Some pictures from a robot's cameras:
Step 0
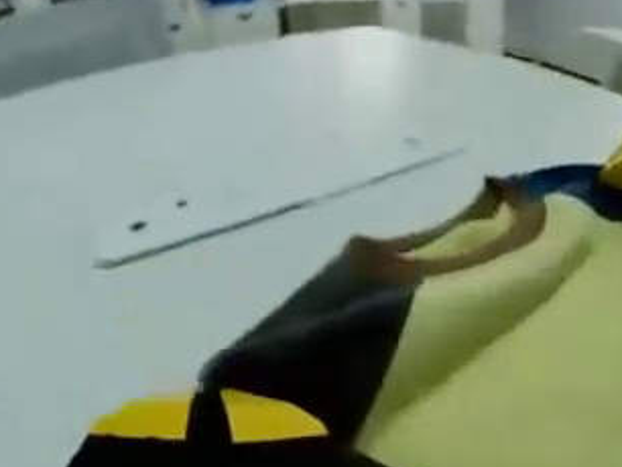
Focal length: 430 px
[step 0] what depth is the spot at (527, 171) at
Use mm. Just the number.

308

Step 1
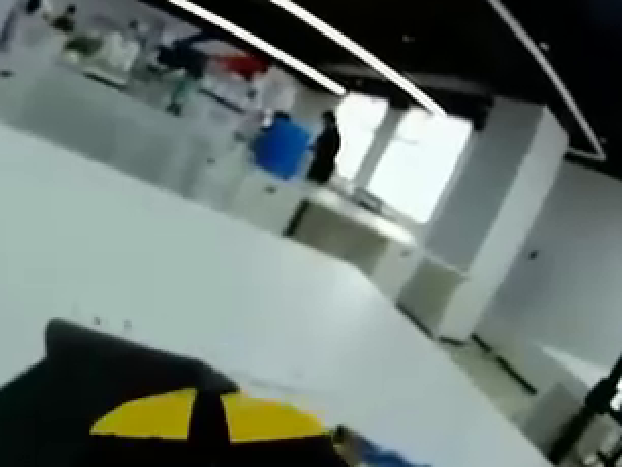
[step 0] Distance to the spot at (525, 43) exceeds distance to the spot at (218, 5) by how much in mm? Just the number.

2007

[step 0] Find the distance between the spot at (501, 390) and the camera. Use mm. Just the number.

143

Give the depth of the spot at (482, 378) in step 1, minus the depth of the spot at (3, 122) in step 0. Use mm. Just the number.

3195

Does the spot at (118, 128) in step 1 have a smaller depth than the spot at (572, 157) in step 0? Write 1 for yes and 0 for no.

0

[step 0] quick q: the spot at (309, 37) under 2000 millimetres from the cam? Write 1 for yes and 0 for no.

1

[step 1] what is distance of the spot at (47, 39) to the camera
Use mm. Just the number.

1711

